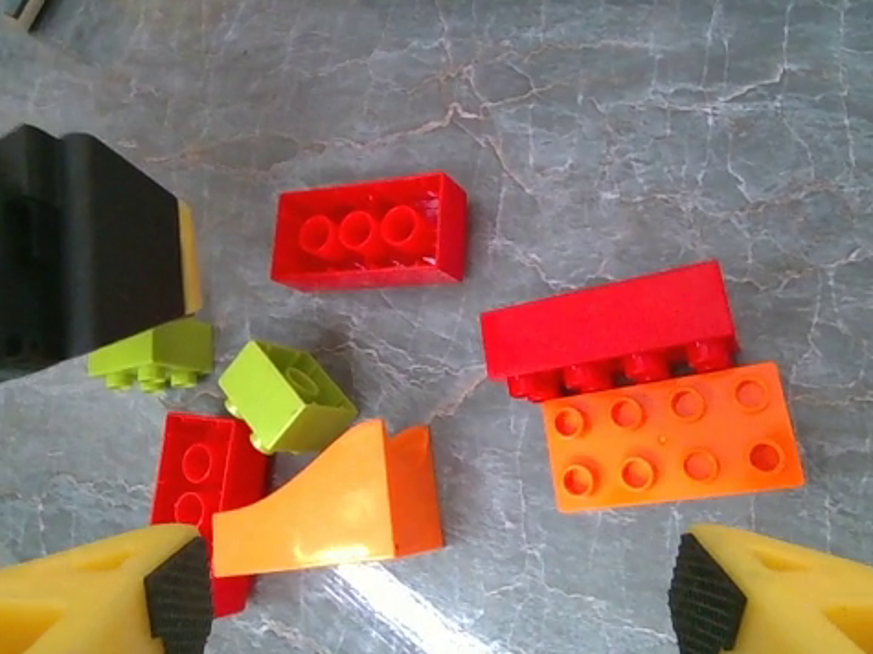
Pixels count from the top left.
Q: Hooking the orange eight-stud brick near <673, 438> and towing it leftward across the picture would take it which way, away from the centre or toward the centre?
1. away from the centre
2. toward the centre
A: 2. toward the centre
Q: For someone standing behind the camera and facing the same way, is the orange eight-stud brick near <673, 438> to their left or right of the small red brick near <201, 467>?
1. left
2. right
A: 2. right
